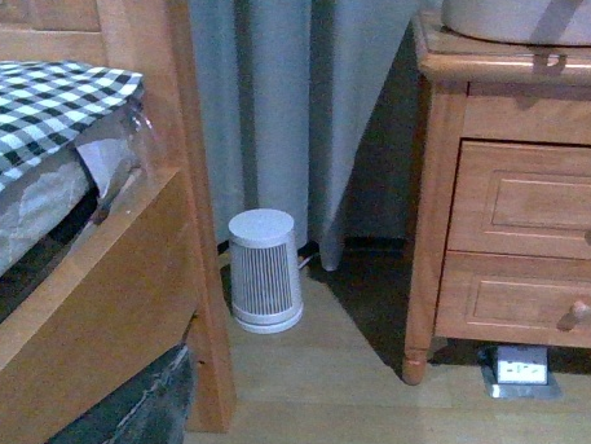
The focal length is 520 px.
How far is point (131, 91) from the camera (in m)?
0.441
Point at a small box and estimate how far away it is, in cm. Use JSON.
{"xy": [520, 368], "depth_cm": 83.8}
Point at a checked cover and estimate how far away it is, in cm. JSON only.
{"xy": [18, 101], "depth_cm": 36.6}
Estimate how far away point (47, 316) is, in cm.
31.3
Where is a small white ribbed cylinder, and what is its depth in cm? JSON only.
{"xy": [265, 269], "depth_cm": 88.9}
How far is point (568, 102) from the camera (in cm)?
58.2
